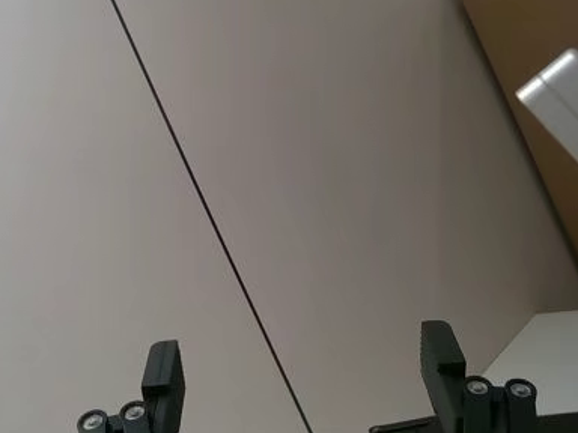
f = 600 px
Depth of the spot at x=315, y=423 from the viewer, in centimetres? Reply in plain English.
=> The depth of the spot at x=315, y=423 is 61.4cm.
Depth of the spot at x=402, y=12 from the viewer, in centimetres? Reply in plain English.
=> The depth of the spot at x=402, y=12 is 80.9cm.
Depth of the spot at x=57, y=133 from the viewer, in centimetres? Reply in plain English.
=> The depth of the spot at x=57, y=133 is 50.8cm.
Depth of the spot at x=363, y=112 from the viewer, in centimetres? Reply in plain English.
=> The depth of the spot at x=363, y=112 is 74.0cm.
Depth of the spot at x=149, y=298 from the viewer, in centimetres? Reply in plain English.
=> The depth of the spot at x=149, y=298 is 53.4cm.
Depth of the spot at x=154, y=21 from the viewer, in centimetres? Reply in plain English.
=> The depth of the spot at x=154, y=21 is 57.7cm.
